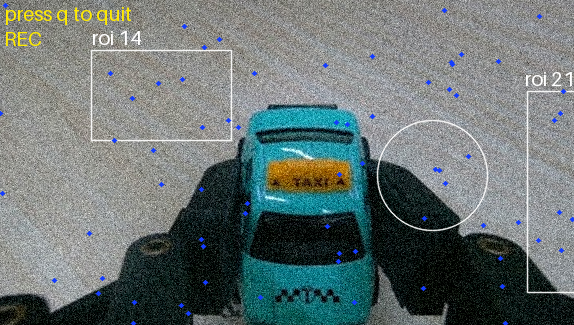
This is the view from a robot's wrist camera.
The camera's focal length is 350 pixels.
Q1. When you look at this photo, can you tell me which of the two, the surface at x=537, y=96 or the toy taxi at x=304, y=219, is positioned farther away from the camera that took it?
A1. The surface at x=537, y=96.

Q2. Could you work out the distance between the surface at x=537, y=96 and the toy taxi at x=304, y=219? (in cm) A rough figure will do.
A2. About 14 centimeters.

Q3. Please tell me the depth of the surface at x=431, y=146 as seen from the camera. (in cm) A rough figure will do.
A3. About 14 centimeters.

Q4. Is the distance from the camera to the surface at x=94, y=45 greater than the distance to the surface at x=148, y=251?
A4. Yes.

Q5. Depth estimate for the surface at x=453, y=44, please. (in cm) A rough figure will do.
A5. About 17 centimeters.

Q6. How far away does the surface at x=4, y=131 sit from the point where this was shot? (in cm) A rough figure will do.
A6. About 15 centimeters.

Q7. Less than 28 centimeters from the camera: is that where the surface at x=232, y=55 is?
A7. Yes.

